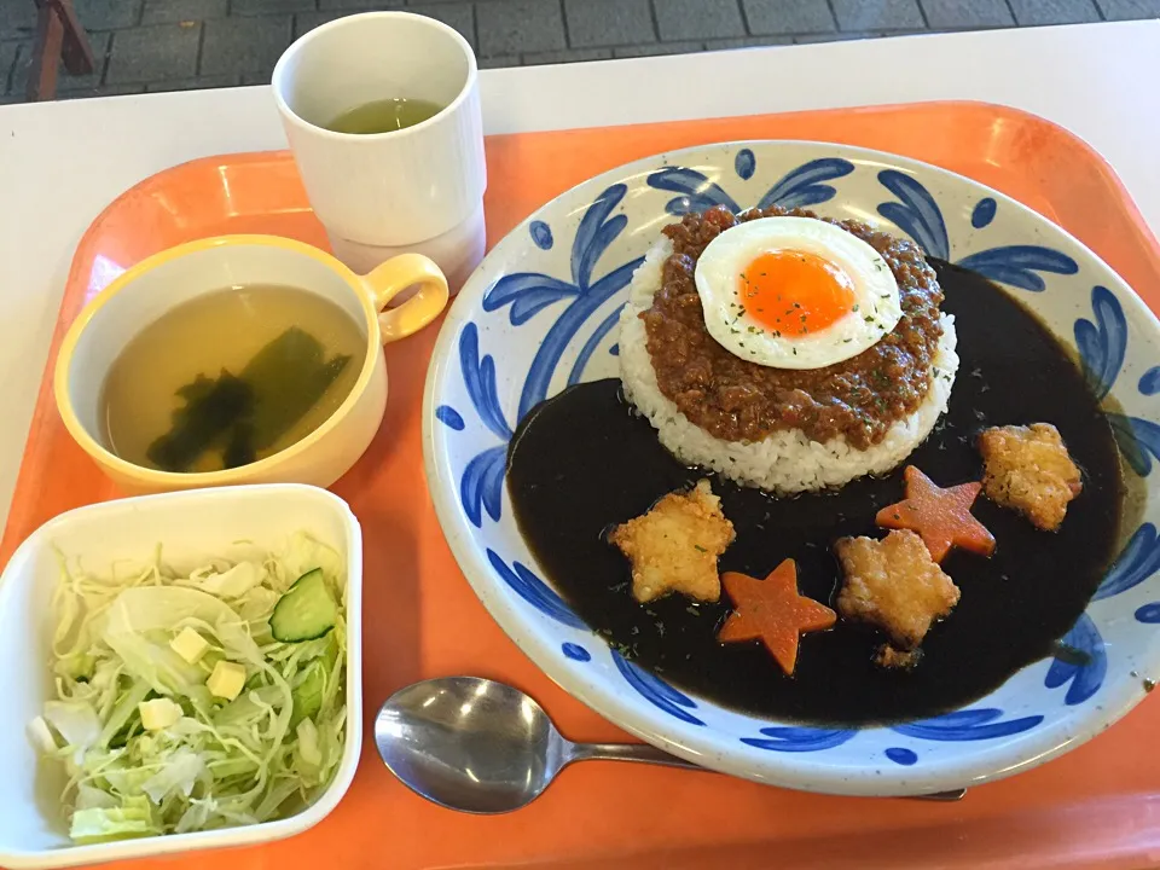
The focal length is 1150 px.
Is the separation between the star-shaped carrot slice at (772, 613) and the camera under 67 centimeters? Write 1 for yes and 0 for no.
1
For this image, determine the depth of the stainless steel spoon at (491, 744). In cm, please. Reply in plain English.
In camera coordinates, the stainless steel spoon at (491, 744) has a depth of 35.6 centimeters.
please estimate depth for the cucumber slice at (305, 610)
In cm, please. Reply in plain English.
The range from the camera to the cucumber slice at (305, 610) is 35.5 centimeters.
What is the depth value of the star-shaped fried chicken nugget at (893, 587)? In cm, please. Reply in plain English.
The star-shaped fried chicken nugget at (893, 587) sits 38.2 centimeters from the camera.
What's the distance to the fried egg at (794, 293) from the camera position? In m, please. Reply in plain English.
The z-distance from the camera to the fried egg at (794, 293) is 0.432 meters.
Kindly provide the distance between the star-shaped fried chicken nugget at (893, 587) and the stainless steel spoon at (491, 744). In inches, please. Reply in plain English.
As the crow flies, the star-shaped fried chicken nugget at (893, 587) to the stainless steel spoon at (491, 744) is 5.6 inches.
